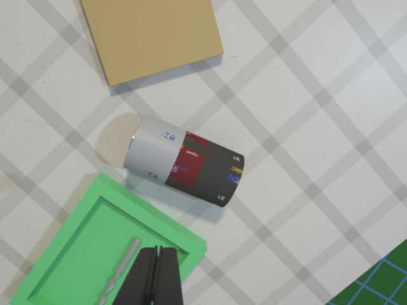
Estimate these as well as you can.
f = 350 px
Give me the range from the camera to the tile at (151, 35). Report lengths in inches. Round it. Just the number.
8

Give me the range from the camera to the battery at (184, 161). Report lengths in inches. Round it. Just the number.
7

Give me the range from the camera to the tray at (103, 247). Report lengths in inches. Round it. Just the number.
9

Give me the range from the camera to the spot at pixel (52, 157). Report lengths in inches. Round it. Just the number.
8

